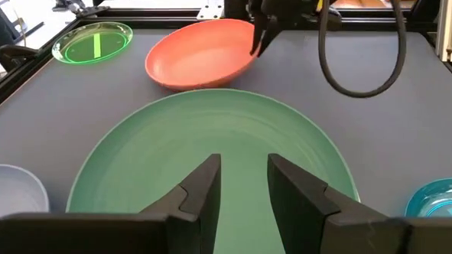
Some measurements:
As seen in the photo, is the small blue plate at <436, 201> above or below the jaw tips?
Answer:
below
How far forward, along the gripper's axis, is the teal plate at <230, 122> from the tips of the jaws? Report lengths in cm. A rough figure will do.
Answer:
20 centimeters
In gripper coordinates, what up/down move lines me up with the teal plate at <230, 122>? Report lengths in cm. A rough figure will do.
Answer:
6 centimeters down
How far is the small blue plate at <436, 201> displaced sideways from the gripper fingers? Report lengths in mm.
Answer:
204 millimeters right
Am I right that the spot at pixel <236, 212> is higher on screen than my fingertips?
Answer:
no
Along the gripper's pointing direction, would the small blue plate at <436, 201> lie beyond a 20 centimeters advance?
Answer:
no
